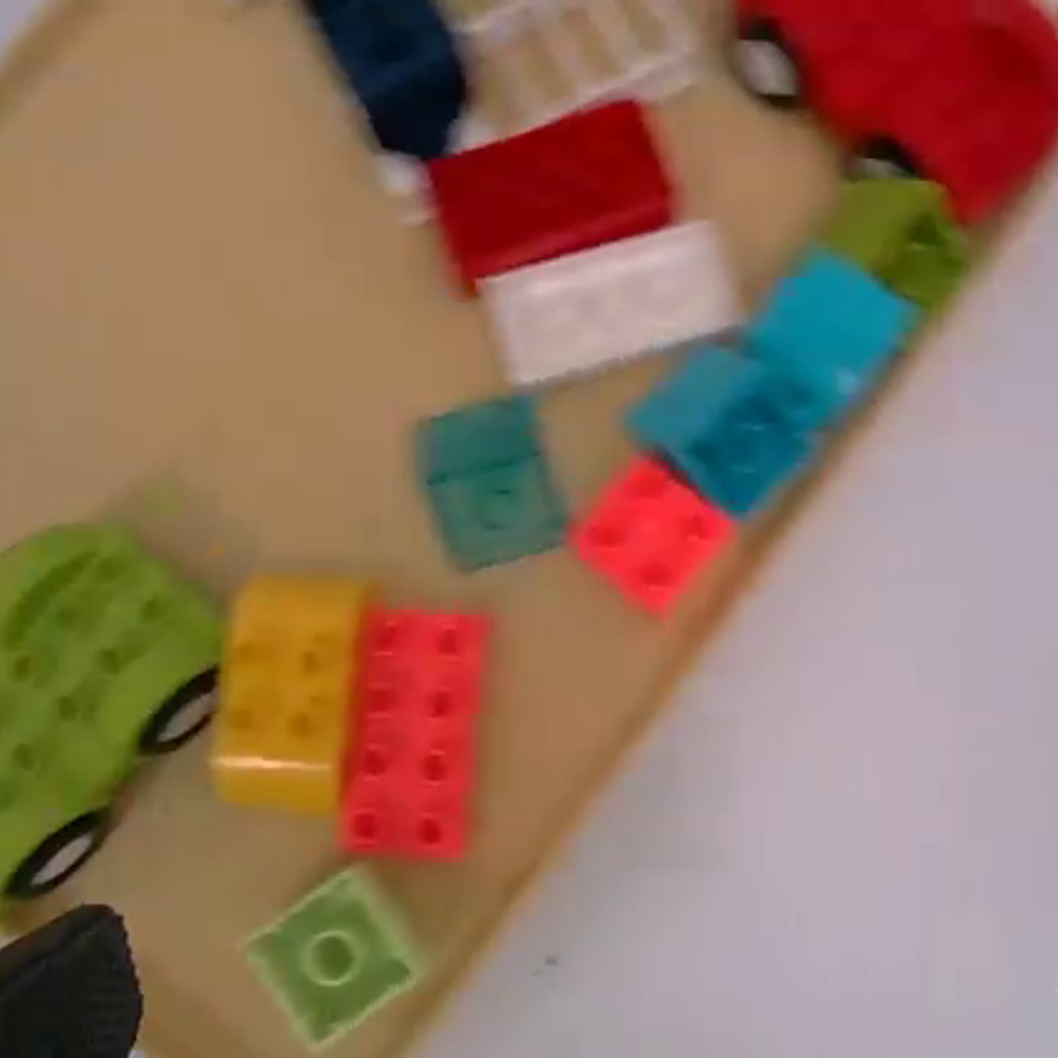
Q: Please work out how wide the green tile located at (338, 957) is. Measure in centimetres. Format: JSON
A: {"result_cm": 3.5}
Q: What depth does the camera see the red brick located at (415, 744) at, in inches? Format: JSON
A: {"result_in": 10.0}
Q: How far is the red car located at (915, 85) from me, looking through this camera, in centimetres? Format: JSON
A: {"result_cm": 26.0}
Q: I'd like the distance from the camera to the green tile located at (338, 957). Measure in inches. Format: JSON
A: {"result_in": 9.3}
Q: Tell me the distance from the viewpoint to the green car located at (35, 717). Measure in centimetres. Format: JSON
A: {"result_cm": 24.2}
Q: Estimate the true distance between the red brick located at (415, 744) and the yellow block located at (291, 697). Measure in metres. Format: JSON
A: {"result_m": 0.034}
